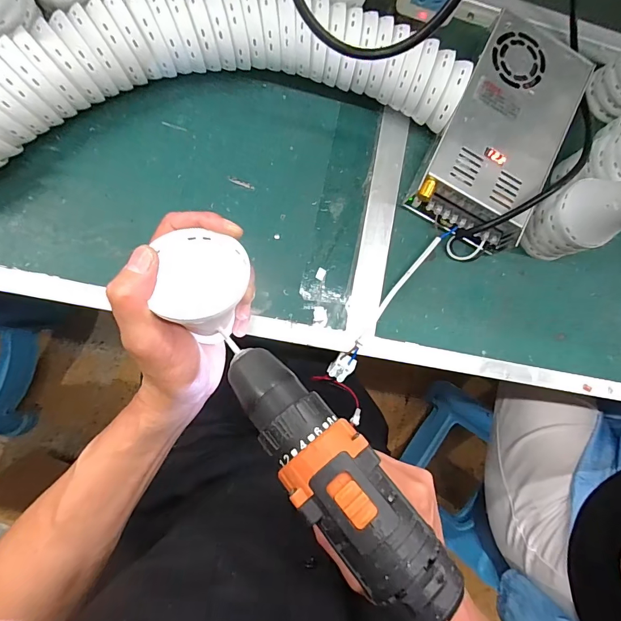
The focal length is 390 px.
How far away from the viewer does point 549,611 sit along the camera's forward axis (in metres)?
0.512

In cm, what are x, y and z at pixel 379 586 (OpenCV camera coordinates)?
(3.6, 14.5, 20.3)

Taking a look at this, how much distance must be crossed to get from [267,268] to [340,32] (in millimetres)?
221

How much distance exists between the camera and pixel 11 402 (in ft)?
3.041

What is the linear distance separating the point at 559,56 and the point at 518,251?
19.7 centimetres

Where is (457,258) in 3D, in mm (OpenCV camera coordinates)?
(157, -55, 410)

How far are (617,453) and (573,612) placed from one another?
0.223 metres

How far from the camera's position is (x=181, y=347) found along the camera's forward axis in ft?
0.814

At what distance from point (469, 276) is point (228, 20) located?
330 millimetres

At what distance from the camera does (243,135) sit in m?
0.404

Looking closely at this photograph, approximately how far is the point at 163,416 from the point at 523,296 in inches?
14.99

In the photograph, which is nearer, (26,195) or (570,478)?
(26,195)

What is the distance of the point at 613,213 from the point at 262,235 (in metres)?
0.316

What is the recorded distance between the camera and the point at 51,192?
1.251 ft

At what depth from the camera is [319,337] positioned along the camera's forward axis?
39.6 centimetres

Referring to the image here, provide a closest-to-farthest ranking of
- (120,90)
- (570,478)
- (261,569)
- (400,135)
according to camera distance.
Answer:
1. (261,569)
2. (120,90)
3. (400,135)
4. (570,478)

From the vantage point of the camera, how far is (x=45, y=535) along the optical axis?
0.278m

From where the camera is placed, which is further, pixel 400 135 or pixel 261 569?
pixel 400 135

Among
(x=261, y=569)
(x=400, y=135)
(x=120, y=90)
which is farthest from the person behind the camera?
(x=400, y=135)

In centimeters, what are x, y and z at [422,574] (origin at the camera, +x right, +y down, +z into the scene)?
(5.9, 13.8, 20.0)

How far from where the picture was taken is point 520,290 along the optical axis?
16.76 inches

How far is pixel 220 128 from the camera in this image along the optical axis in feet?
1.319
